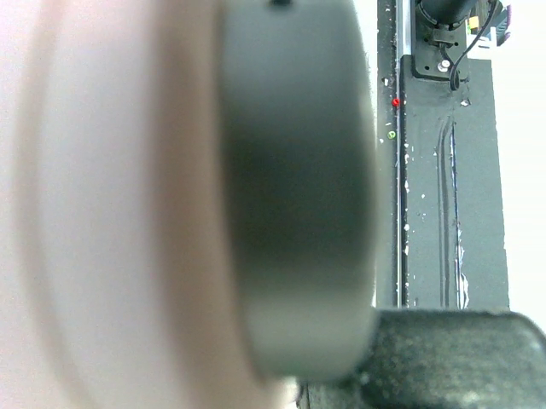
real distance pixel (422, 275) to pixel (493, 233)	10.1 cm.
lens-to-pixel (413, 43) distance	42.2 cm.
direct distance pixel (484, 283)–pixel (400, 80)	26.4 cm.
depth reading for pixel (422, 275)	36.9 cm.
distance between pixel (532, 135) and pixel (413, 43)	19.0 cm.
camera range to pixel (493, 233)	38.3 cm.
